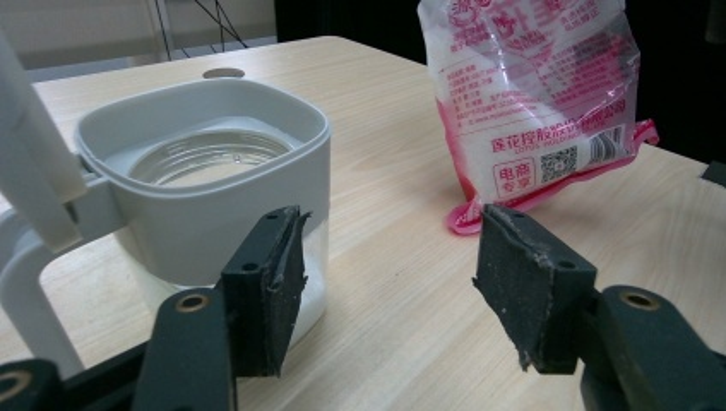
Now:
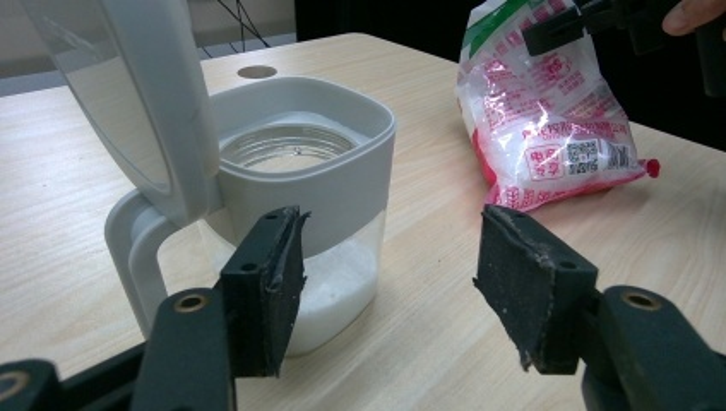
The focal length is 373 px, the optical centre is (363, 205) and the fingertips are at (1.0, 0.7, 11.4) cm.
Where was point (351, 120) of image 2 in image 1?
[288, 125]
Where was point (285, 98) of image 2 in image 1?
[219, 101]
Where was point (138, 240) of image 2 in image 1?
[8, 266]
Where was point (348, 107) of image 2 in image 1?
[283, 110]
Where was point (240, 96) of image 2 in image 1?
[169, 99]
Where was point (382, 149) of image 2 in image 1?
[317, 155]
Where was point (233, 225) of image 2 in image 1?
[139, 246]
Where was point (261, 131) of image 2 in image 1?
[192, 137]
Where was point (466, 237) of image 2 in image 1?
[427, 248]
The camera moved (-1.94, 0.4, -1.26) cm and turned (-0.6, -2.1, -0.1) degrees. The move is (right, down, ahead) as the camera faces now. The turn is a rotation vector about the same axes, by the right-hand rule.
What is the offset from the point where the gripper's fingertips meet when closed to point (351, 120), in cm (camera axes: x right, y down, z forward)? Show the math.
In image 1: (288, 125)
Lens distortion: small
Corrected for the turn = (288, 125) rotated by (0.6, 2.1, 0.1) degrees = (302, 121)
Parallax in x = 302 - 351 = -49 px
Pixels from centre = 302 - 363 = -61 px
Depth = (focal length · move right - pixels from centre · move ahead) / parallax = (373 · (-1.94) - (-61) · (-1.26)) / (-49) = (-723.62 - 76.86) / (-49) = -800.48 / (-49) = 16.3 cm
Right of the camera = (x - centre x) · depth / focal length = (351 - 363) · 16.3 / 373 = -0.5 cm
Down from the camera = (y - centre y) · depth / focal length = (120 - 205) · 16.3 / 373 = -3.7 cm
From the fingertips = (right, down, depth) - fingertips = (-0.5, -3.7, 16.3) - (1.0, 0.7, 11.4) = (-1.5, -4.4, 4.9) cm
If I closed now, would that point be between the fingertips? no
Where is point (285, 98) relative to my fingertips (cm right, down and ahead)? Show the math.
In image 1: (219, 101)
Lens distortion: small
Corrected for the turn = (219, 101) rotated by (0.6, 2.1, 0.1) degrees = (234, 98)
Parallax in x = 234 - 285 = -51 px
Pixels from centre = 234 - 363 = -129 px
Depth = (focal length · move right - pixels from centre · move ahead) / parallax = (373 · (-1.94) - (-129) · (-1.26)) / (-51) = (-723.62 - 162.54) / (-51) = -886.16 / (-51) = 17.4 cm
Right of the camera = (x - centre x) · depth / focal length = (285 - 363) · 17.4 / 373 = -3.6 cm
Down from the camera = (y - centre y) · depth / focal length = (98 - 205) · 17.4 / 373 = -5.0 cm
From the fingertips = (right, down, depth) - fingertips = (-3.6, -5.0, 17.4) - (1.0, 0.7, 11.4) = (-4.6, -5.7, 6.0) cm
If I closed now, would that point be between the fingertips? no
